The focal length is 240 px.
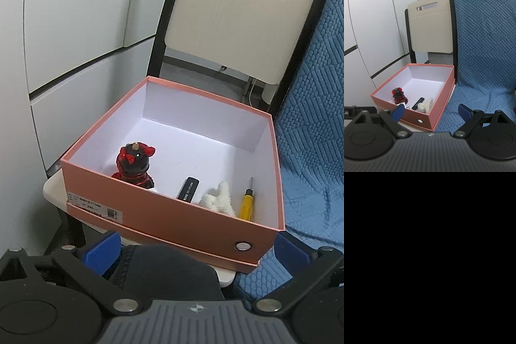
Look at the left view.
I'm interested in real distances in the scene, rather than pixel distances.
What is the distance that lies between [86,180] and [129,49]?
0.579 metres

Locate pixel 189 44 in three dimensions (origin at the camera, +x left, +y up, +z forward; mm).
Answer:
(-38, 316, 543)

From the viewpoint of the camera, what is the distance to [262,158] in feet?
1.649

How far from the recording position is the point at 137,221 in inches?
13.46

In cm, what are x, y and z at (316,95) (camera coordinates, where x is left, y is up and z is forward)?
(-33.1, 18.3, 47.6)

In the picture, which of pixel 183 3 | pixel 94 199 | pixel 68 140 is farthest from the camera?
pixel 68 140

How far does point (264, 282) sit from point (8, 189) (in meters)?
0.548

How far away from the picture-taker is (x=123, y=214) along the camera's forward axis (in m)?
0.343

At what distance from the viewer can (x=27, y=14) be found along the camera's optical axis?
29.5 centimetres

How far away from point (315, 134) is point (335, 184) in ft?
0.552

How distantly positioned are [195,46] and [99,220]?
0.453 m

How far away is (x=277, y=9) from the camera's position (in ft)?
1.347

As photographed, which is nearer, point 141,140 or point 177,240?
point 177,240

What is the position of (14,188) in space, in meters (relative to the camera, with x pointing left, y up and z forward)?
(0.351, -0.033, 0.457)

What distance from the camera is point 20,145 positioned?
0.439m

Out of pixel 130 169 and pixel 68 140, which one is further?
pixel 68 140

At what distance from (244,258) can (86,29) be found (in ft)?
1.877

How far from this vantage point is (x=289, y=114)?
0.527 metres

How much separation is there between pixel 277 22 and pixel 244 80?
1634 mm

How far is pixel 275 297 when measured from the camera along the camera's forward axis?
61 mm

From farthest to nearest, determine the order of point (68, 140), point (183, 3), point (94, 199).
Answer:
point (68, 140)
point (183, 3)
point (94, 199)

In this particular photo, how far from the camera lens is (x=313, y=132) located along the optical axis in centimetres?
52.9
